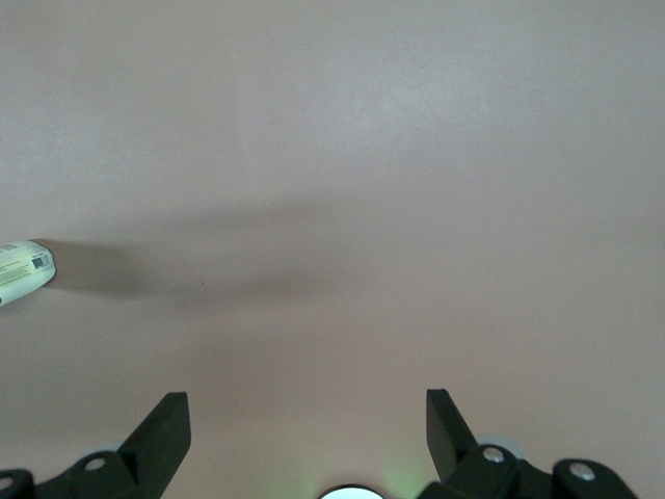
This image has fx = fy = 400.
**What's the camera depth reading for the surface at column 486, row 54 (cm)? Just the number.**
52

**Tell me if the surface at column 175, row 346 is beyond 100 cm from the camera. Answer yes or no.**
No.

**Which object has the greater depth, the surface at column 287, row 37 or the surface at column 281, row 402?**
surface at column 281, row 402

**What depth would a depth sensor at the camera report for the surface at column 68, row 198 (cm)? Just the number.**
56

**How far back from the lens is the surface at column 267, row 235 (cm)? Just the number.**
58

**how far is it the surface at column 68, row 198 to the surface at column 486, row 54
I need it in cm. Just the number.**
60

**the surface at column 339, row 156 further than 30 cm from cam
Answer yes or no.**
Yes.

